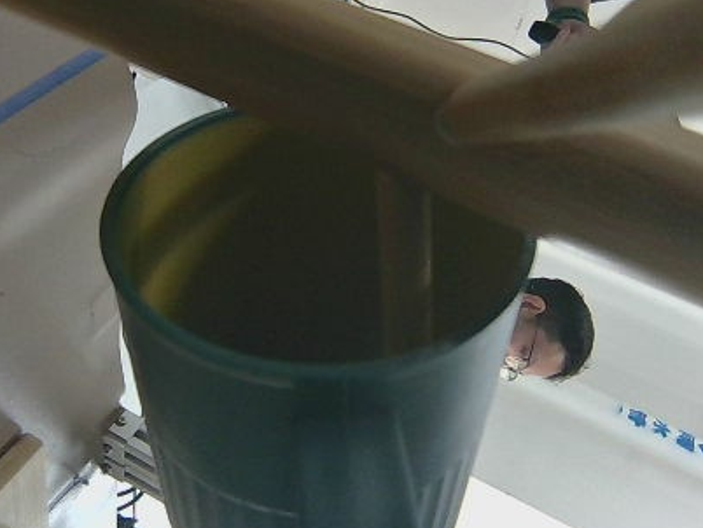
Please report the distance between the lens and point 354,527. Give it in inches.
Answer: 4.6 in from the camera.
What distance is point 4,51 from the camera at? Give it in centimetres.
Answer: The depth is 37.2 cm.
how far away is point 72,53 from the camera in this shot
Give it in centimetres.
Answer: The depth is 42.3 cm.
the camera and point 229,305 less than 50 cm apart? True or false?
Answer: True
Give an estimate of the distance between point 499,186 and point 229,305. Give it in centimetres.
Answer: About 8.2 cm.
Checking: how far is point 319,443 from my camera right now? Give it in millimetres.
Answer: Its depth is about 122 mm.
